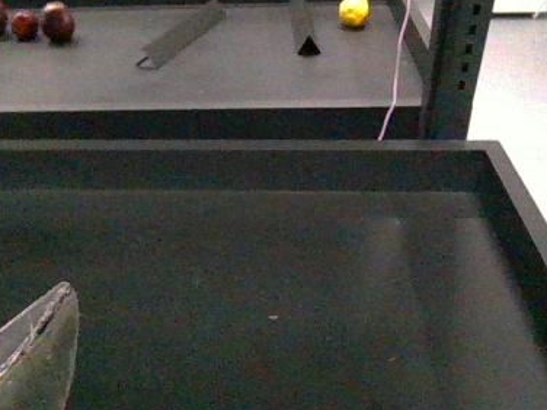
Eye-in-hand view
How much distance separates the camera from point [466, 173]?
791 millimeters

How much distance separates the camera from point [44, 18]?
1275 millimeters

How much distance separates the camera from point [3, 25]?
1337 millimeters

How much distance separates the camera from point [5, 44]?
1291 millimeters

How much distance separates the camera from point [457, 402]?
542 millimeters

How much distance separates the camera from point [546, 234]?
632 millimeters

